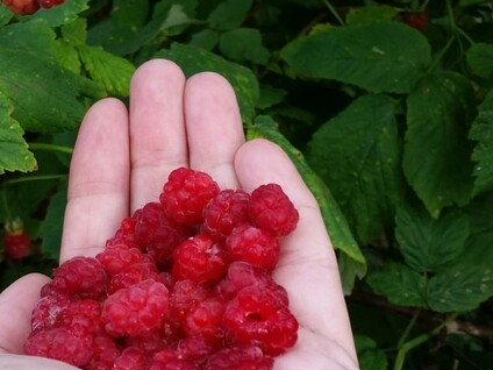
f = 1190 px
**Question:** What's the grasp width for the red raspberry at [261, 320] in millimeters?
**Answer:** 16 mm

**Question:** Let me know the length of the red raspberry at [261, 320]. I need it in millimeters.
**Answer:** 22 mm

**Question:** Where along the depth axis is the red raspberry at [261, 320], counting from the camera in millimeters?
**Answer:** 345 mm

